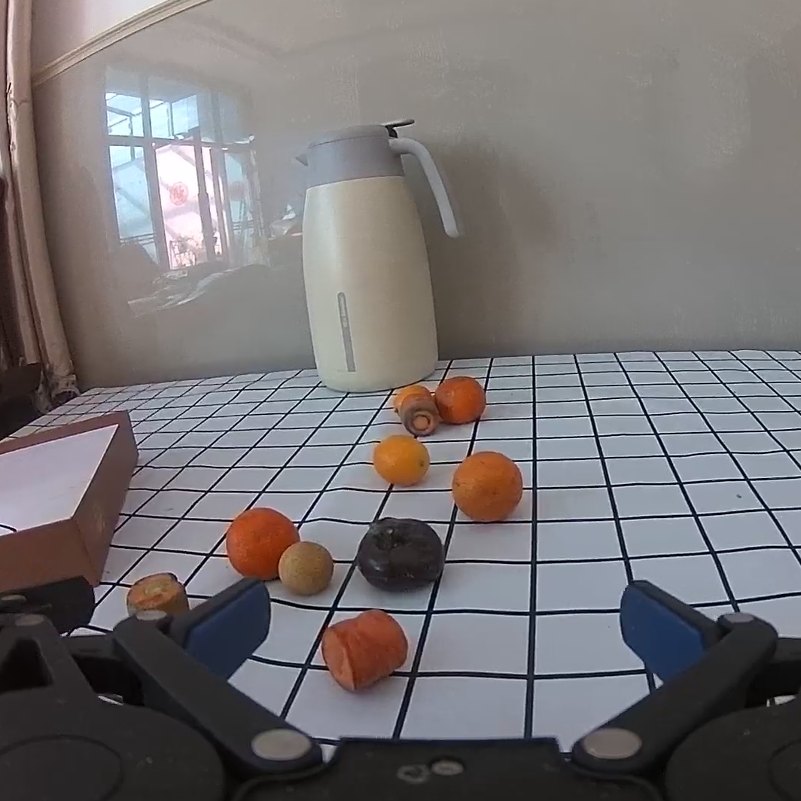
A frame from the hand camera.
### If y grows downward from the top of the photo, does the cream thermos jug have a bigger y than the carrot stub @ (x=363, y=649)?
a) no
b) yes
a) no

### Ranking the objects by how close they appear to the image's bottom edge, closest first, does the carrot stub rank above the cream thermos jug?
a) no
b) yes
b) yes

